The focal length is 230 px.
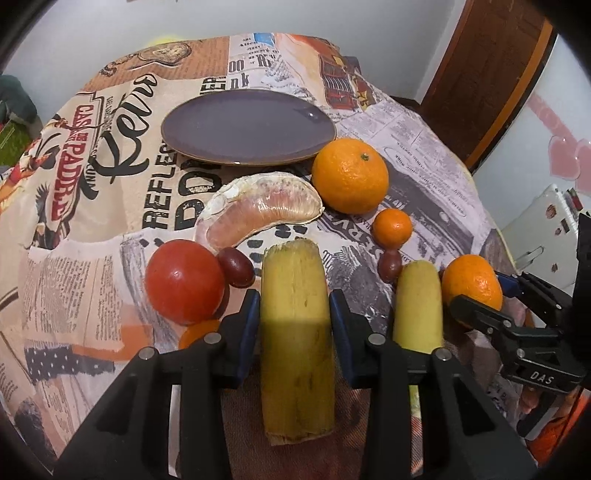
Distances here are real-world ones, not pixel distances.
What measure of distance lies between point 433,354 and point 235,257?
0.396 ft

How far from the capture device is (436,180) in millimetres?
248

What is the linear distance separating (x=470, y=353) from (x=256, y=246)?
195 mm

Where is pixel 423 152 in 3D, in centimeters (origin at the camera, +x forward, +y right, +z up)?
(27.7, 18.5, 12.4)

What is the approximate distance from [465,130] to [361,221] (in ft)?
6.587

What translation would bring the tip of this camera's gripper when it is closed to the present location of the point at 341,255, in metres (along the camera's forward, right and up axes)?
(0.034, 0.034, 0.022)

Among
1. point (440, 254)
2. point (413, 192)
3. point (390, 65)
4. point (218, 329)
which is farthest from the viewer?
point (390, 65)

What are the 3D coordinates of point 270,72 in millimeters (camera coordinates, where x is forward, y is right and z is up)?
(331, -47, 300)

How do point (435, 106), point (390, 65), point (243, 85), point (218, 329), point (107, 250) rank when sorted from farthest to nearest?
point (435, 106)
point (390, 65)
point (243, 85)
point (107, 250)
point (218, 329)

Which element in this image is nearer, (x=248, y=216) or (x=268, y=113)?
(x=248, y=216)

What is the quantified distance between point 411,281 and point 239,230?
127 millimetres

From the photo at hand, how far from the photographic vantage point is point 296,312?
100 mm

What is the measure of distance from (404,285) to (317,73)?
396 millimetres

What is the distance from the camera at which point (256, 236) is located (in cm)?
16.5

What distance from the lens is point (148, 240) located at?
0.478 feet

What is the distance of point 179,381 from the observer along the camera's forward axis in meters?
0.063

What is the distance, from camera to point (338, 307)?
10.0cm

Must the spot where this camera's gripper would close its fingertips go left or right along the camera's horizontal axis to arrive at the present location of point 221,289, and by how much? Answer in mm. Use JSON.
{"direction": "left", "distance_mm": 42}

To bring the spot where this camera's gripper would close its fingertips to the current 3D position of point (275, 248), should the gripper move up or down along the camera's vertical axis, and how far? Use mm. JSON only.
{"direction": "up", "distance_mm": 29}

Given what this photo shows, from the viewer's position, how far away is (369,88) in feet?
1.183

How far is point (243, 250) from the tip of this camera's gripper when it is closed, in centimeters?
5.3

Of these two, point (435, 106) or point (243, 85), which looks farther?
point (435, 106)

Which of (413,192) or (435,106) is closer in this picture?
(413,192)

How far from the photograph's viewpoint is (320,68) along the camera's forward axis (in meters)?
0.351

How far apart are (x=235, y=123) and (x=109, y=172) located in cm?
15.6

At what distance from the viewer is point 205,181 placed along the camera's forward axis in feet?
0.607

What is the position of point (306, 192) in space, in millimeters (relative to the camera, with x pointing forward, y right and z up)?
(177, 8, 36)
